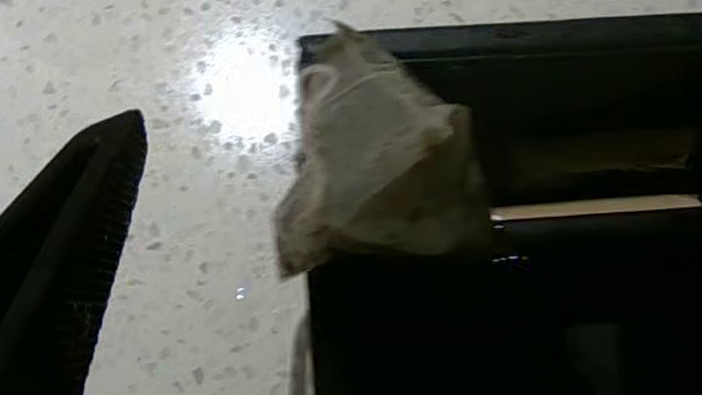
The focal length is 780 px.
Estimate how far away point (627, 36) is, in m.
0.145
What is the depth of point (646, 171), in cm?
16.8
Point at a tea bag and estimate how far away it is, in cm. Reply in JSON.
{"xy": [387, 196], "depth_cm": 12.3}
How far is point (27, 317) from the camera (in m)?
0.081
